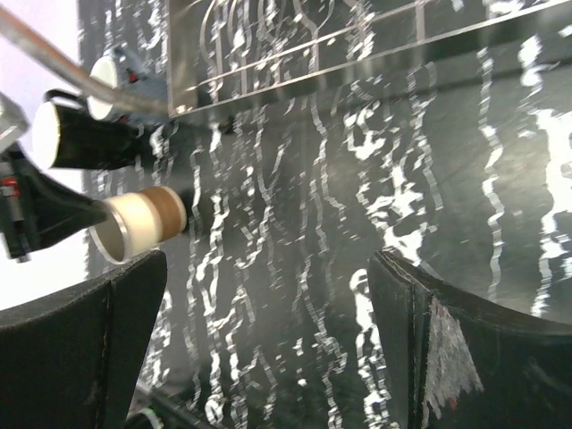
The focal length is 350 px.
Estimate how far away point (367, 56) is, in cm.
28.5
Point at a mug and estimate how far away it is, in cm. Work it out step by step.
Pixel: (147, 216)
Opposite edges: (95, 241), (179, 196)
Size in pixels = sqrt((179 - 95)**2 + (241 - 196)**2) = 95 px
True size ~ 11.0 cm
Distance from the camera = focal length * true size / size in pixels = 350 * 11.0 / 95 = 40.5 cm
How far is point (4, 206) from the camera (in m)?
0.30
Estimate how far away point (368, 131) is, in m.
0.29
